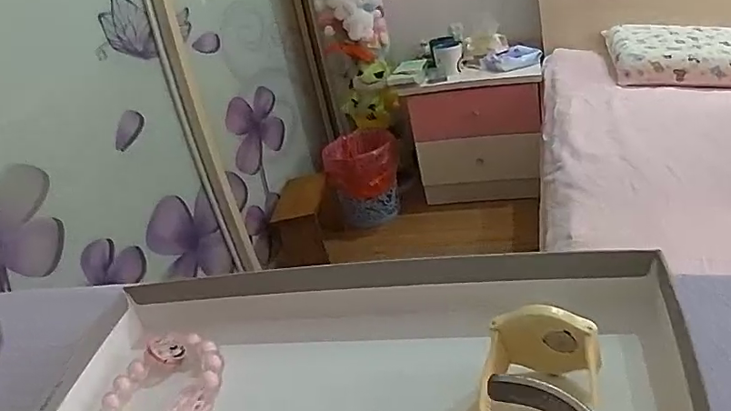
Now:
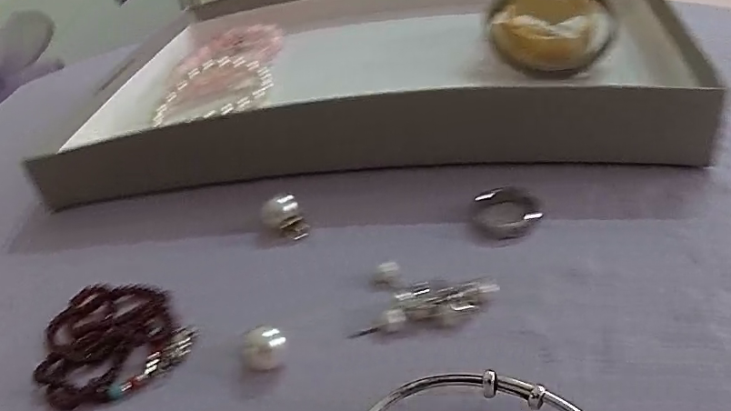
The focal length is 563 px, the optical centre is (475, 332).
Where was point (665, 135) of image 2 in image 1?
out of view
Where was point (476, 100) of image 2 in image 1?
out of view
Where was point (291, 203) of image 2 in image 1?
out of view
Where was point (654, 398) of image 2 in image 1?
out of view
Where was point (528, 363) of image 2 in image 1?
out of view
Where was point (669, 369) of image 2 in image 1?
out of view
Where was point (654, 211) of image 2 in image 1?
out of view
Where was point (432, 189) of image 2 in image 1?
out of view
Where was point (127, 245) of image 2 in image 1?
out of view
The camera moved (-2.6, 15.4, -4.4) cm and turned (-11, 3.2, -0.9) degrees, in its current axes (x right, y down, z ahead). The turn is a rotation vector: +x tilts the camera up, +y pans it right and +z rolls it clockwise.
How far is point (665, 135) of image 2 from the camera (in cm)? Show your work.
In image 1: out of view, so can't triangulate
Depth ≈ 18.9 cm
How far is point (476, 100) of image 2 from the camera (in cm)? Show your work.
In image 1: out of view, so can't triangulate
Depth ≈ 18.4 cm
